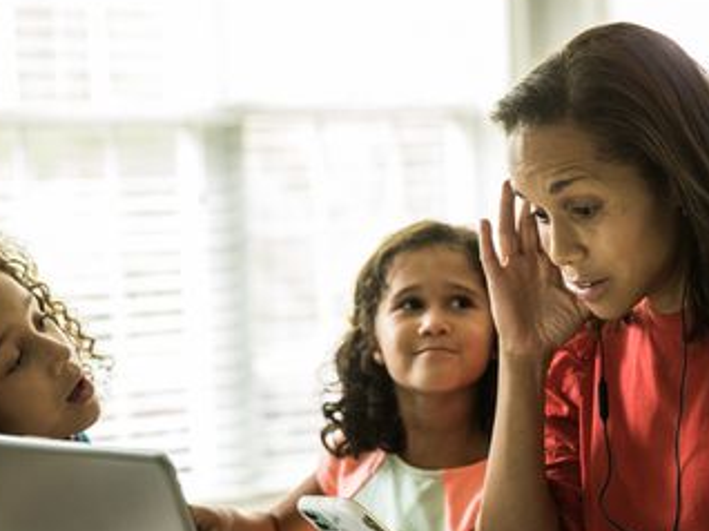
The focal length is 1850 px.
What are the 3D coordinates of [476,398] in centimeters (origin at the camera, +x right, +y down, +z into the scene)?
(18, 20, 280)

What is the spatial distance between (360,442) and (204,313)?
1.28m

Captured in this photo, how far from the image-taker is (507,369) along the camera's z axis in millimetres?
2107

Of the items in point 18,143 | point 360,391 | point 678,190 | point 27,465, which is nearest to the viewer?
point 27,465

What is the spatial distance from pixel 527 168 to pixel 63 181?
216cm

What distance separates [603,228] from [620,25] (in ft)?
0.73

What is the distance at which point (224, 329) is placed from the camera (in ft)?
13.5

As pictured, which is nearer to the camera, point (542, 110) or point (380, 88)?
point (542, 110)

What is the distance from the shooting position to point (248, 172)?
4171 millimetres

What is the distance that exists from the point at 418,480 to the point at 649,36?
3.50ft

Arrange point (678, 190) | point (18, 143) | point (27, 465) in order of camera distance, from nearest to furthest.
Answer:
point (27, 465) → point (678, 190) → point (18, 143)

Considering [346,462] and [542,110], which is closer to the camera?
[542,110]

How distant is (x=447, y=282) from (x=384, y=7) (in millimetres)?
1675

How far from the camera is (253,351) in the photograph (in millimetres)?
4142

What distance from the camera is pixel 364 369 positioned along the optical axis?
9.37 feet

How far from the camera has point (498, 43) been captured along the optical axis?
444cm

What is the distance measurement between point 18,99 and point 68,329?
1556 millimetres

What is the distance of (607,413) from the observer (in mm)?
2030

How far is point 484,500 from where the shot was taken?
210 centimetres

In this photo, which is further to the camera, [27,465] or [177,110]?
[177,110]

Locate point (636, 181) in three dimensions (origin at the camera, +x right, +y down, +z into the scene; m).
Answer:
(0.29, -0.09, 1.89)

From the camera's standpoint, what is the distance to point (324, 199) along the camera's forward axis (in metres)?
4.26

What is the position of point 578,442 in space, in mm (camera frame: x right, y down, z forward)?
(256, 203, 2103)
